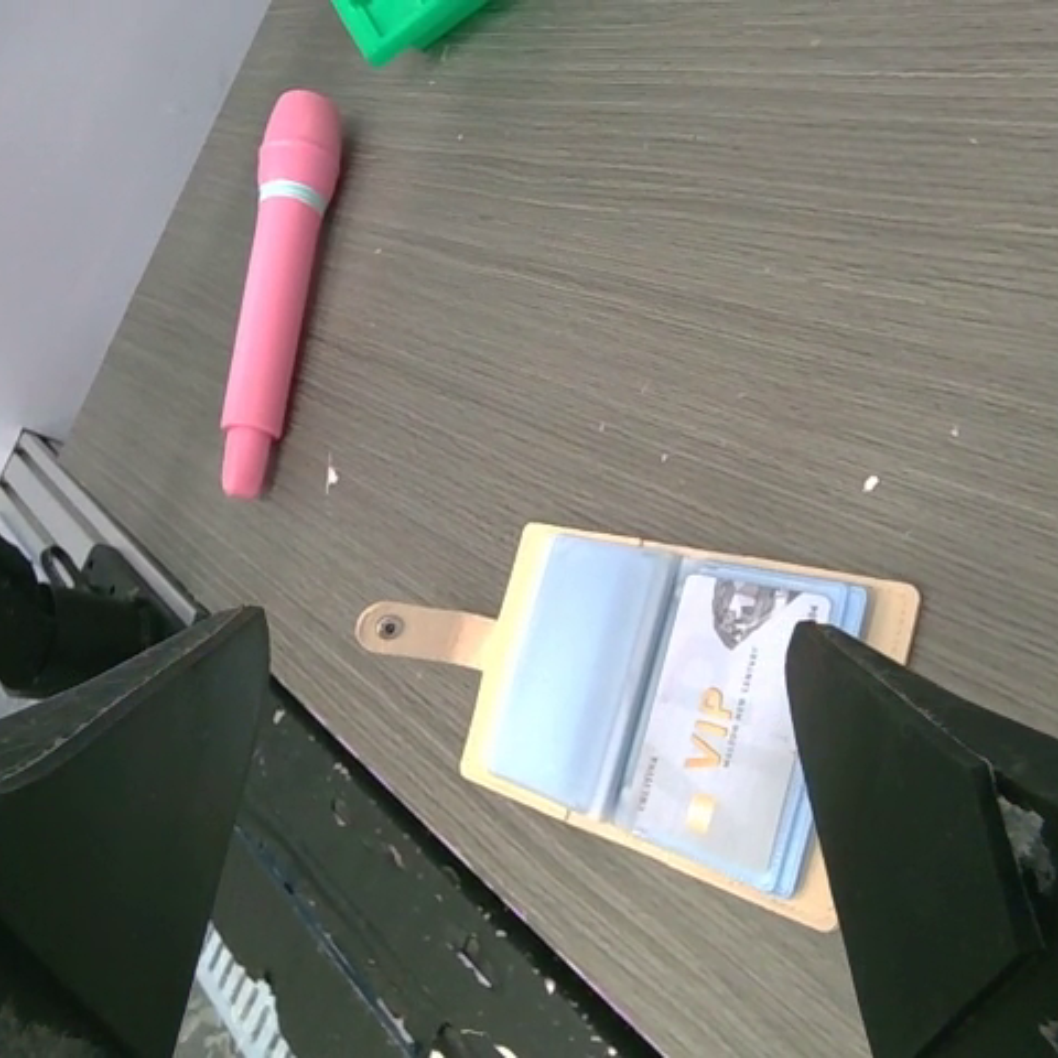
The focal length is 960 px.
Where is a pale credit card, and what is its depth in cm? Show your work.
Location: (708, 772)
Edge pixels: (692, 856), (760, 584)
Apparent span = √((760 − 692)² + (856 − 584)²) = 280 px
Actual span ≈ 8.8 cm
Distance from the camera = focal length × actual span ÷ apparent span = 960 × 8.8 ÷ 280 = 30.2 cm
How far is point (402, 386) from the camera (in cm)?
46.5
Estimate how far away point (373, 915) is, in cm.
38.6
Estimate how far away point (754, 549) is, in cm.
32.2
